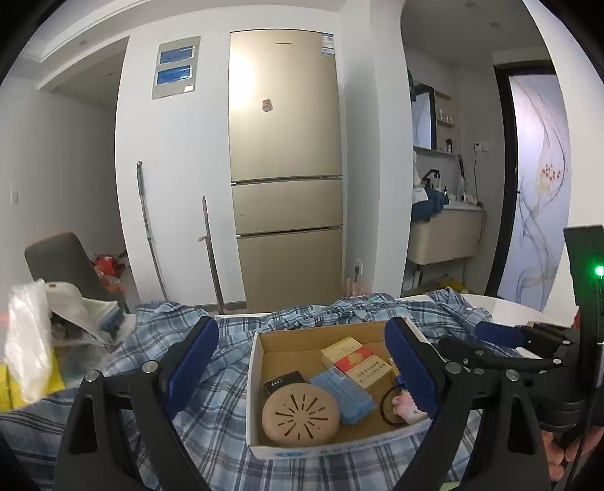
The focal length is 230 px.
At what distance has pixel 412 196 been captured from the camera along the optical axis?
4.137ft

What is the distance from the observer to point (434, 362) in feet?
0.23

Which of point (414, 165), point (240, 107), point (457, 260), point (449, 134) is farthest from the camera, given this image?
point (457, 260)

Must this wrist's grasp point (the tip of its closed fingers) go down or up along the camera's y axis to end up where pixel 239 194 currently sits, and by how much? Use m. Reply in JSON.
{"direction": "up", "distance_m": 0.306}

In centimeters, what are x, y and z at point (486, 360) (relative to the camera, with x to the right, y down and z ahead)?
(12.1, 6.9, 10.4)

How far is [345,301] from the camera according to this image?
43.7 cm

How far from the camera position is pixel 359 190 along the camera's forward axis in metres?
1.45

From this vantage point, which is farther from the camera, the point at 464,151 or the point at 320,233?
the point at 464,151

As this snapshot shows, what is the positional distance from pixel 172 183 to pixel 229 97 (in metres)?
0.77

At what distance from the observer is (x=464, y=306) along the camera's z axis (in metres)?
0.37

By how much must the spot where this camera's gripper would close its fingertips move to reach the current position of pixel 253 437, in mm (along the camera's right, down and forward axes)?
(-46, 139, 36)

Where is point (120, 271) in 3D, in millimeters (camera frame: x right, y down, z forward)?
(-2245, 203, 2218)

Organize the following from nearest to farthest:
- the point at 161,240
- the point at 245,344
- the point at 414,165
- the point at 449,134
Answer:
the point at 245,344 < the point at 414,165 < the point at 161,240 < the point at 449,134

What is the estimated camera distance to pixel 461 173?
5.678 ft

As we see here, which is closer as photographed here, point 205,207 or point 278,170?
point 278,170

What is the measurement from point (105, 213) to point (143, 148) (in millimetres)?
1918

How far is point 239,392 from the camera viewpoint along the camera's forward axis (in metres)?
0.26

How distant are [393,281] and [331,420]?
4.511 feet

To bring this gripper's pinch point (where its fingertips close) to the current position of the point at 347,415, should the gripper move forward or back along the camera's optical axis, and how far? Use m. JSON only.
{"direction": "forward", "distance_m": 0.073}

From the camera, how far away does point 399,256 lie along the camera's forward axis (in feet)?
4.55

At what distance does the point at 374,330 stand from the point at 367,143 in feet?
4.08

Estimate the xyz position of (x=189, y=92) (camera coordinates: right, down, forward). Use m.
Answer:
(-0.756, -1.091, 1.138)

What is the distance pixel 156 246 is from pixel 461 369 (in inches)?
69.48

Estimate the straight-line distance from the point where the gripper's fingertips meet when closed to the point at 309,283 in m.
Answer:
1.09

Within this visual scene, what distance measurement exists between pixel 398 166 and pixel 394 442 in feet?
4.32

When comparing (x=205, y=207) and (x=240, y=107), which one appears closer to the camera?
(x=240, y=107)

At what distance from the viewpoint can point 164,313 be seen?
35.3 cm
